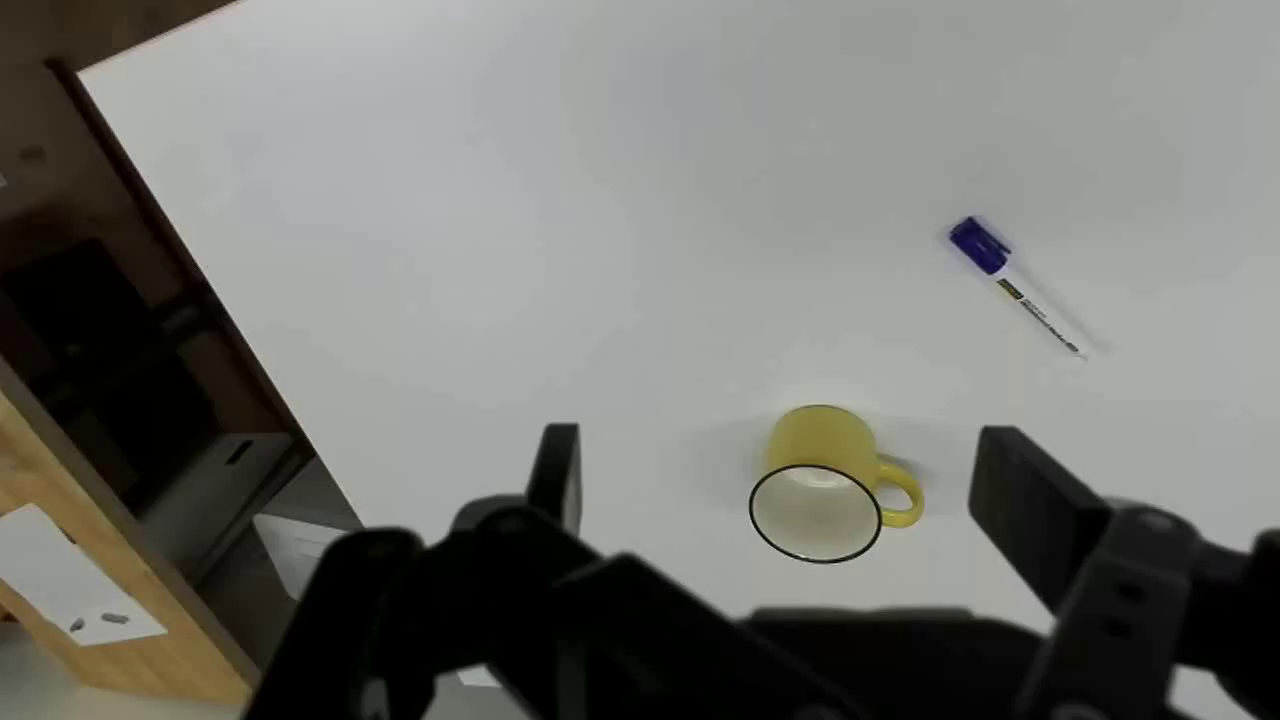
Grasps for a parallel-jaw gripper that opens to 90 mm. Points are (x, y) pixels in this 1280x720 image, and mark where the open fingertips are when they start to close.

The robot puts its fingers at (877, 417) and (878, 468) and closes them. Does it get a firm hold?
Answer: No

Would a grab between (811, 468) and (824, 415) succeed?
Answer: Yes

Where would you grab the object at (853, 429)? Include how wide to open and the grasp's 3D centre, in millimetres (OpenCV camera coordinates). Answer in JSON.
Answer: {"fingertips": [[760, 441], [883, 462]], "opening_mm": 90, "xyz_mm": [132, 66, 548]}

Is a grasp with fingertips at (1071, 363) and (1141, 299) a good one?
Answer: No

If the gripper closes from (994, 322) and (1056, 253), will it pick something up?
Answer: Yes

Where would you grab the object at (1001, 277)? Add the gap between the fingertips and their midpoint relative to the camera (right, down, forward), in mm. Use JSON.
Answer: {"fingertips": [[1002, 304], [1045, 272]], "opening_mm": 33, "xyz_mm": [256, -50, 494]}

